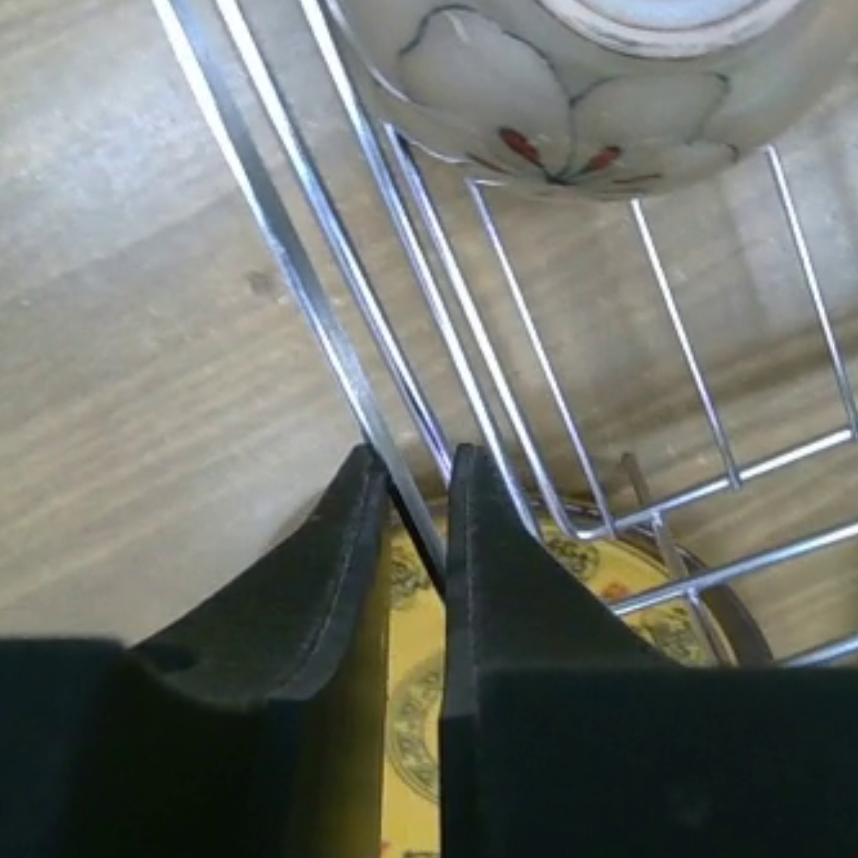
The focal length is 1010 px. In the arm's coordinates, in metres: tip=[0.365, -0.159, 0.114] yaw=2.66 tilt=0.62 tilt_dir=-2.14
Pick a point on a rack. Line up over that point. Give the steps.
Rack: pixel (449, 233)
Spot straight below the gripper: (421, 318)
Offset right in the picture: about 0.007 m
Offset up in the picture: about 0.021 m
Picture right, in the arm's axes = (cos(yaw), sin(yaw)) = (cos(2.66), sin(2.66)) = (-0.886, 0.463)
Picture up, in the arm's axes = (-sin(yaw), cos(yaw)) = (-0.463, -0.886)
Move = offset right * picture right + offset up * picture up = 0.007 * (-0.886, 0.463) + 0.021 * (-0.463, -0.886) = (-0.016, -0.015) m
Target = tip + move = (0.365, -0.159) + (-0.016, -0.015) = (0.349, -0.174) m
Distance to move = sqrt((-0.016)^2 + (-0.015)^2) = 0.022 m
Lined up to begin with (within 0.02 m)? 0.022 >= 0.02, so no
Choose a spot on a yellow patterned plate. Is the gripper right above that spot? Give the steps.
Yellow patterned plate: pixel (614, 568)
Spot straight below the gripper: (421, 318)
Offset right in the picture: about 0.048 m
Offset up in the picture: about -0.065 m
Picture right, in the arm's axes = (cos(yaw), sin(yaw)) = (cos(2.66), sin(2.66)) = (-0.886, 0.463)
Picture up, in the arm's axes = (-sin(yaw), cos(yaw)) = (-0.463, -0.886)
Move = offset right * picture right + offset up * picture up = 0.048 * (-0.886, 0.463) + (-0.065) * (-0.463, -0.886) = (-0.012, 0.080) m
Target = tip + move = (0.365, -0.159) + (-0.012, 0.080) = (0.353, -0.079) m
Distance to move = sqrt((-0.012)^2 + 0.080^2) = 0.081 m
Lined up (within 0.02 m)? 0.081 >= 0.02, so no
